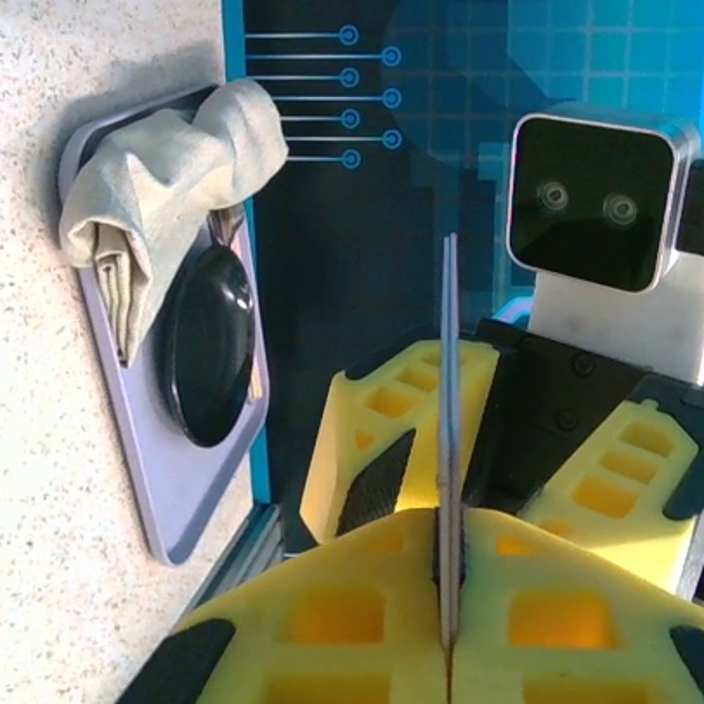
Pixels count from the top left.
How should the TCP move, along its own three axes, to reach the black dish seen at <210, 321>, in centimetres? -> Go 18.1 centimetres left, 17.3 centimetres down and 37.3 centimetres forward.
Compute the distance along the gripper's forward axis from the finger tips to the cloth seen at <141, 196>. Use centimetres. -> 27.1 centimetres more.
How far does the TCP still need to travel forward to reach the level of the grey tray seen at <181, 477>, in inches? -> Roughly 11.8 inches ahead of the tips.
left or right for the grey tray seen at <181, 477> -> The answer is left.
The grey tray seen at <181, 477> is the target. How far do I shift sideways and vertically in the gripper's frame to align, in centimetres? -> Aligning the claw with the grey tray seen at <181, 477> in the end effector's frame takes 19.3 centimetres left and 26.0 centimetres down.
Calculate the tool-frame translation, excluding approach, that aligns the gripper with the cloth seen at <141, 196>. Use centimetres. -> To center the cloth seen at <141, 196> on the tool axis, the gripper moves 16.5 centimetres left and 4.1 centimetres down.
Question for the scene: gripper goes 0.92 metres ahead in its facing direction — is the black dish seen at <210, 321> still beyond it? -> No.
